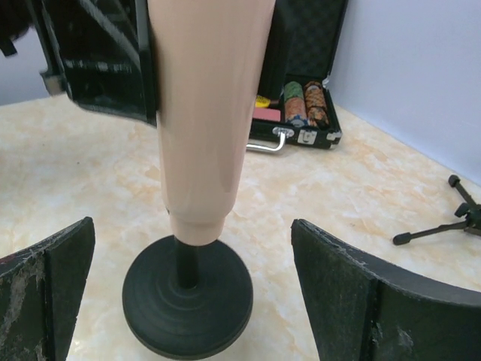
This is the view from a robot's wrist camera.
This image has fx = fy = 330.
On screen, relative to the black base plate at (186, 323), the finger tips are higher.
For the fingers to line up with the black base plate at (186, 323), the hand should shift 0.7 centimeters left.
